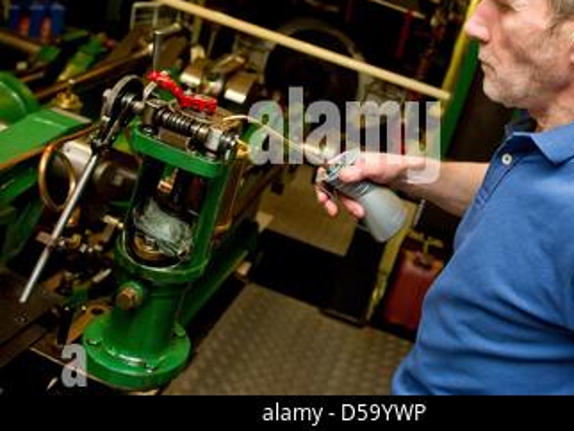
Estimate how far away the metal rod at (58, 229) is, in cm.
135.5
